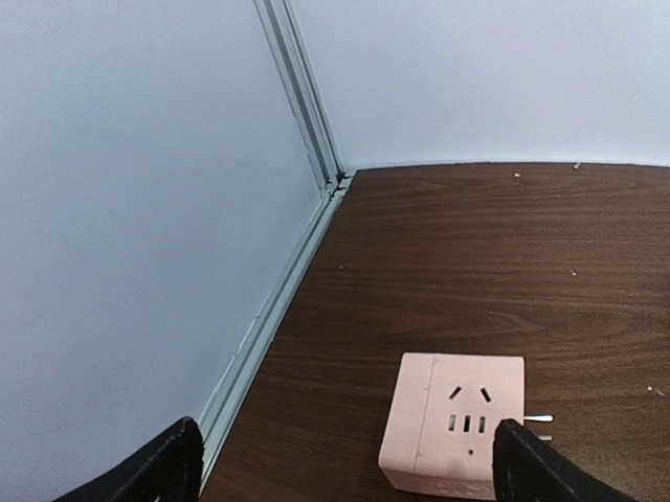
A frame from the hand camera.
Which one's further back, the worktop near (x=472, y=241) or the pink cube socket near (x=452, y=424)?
the worktop

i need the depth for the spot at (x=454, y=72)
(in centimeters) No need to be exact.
~36 centimeters

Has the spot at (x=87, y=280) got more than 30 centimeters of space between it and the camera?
no

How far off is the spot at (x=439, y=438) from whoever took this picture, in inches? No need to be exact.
~5 inches

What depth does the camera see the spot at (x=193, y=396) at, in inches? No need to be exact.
~10 inches

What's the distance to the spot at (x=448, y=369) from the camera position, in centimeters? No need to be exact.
~15 centimeters

